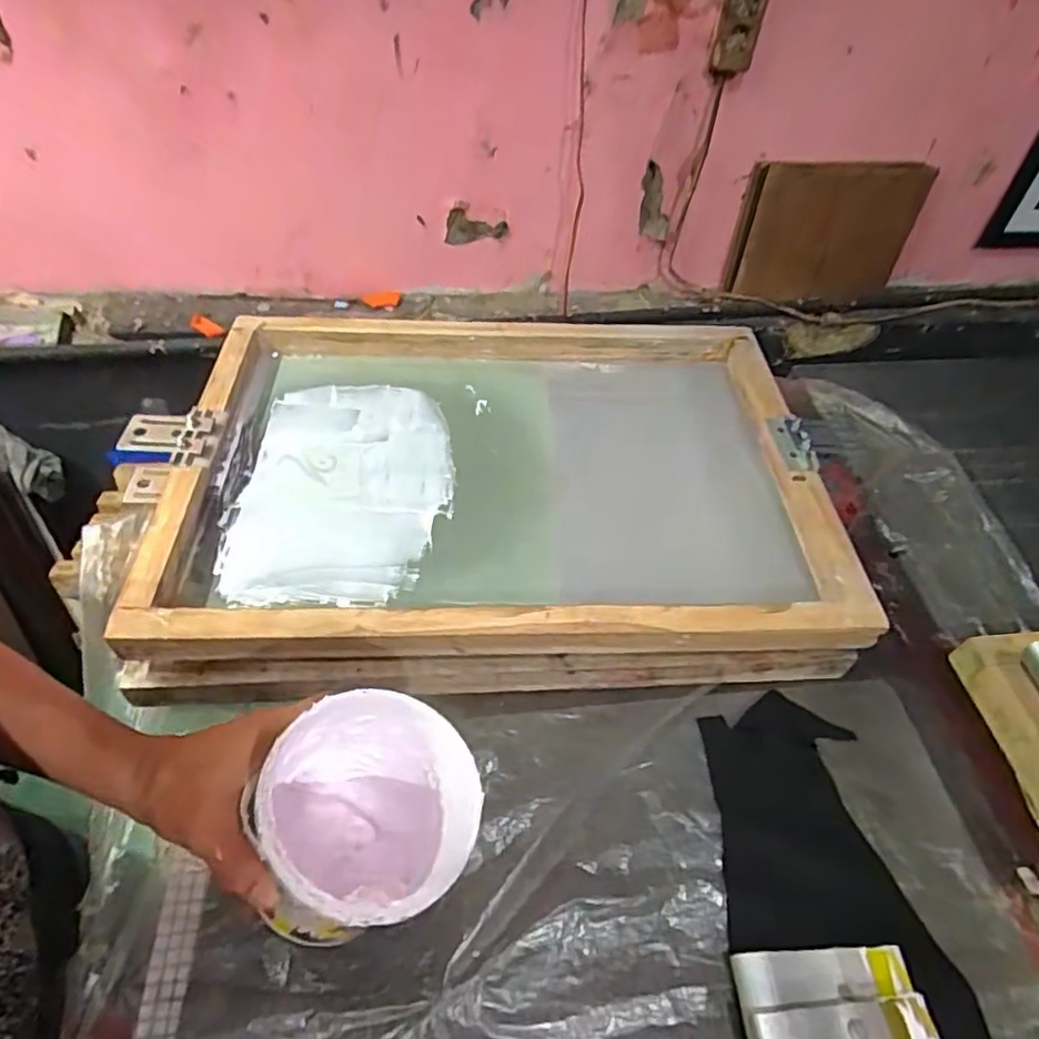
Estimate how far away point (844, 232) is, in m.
1.21
